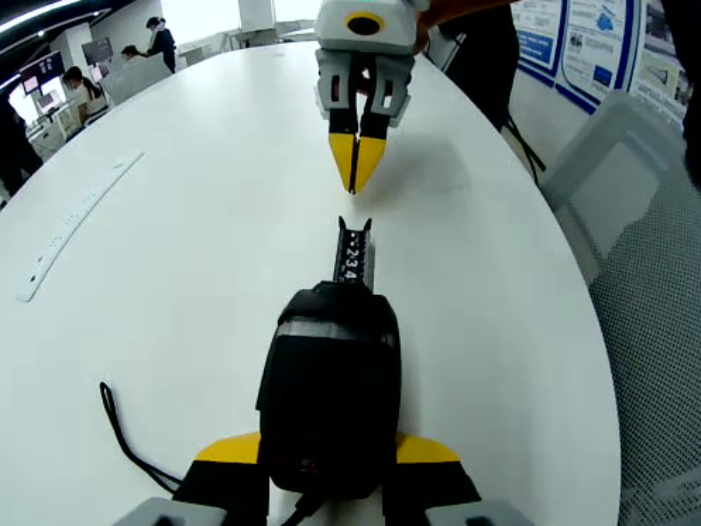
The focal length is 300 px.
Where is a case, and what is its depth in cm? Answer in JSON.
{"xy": [326, 387], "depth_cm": 9.0}
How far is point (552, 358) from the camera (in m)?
0.170
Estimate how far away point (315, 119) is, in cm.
38.9
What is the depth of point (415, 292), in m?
0.203
